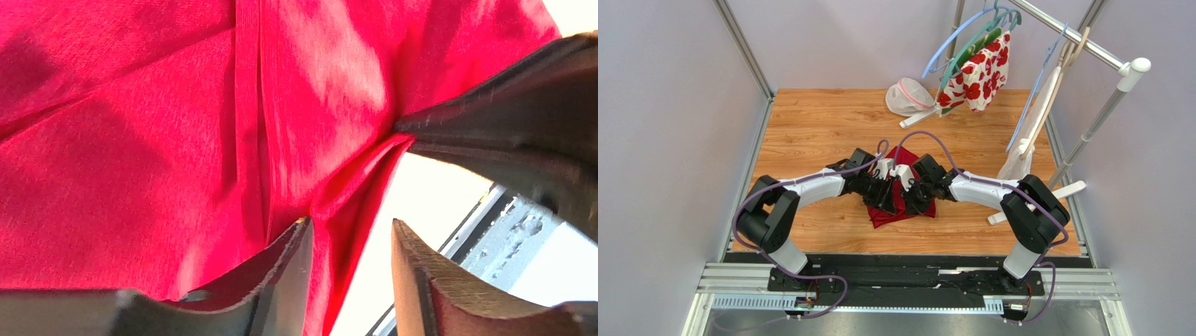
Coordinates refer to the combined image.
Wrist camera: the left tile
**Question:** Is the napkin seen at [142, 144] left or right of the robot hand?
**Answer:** The answer is left.

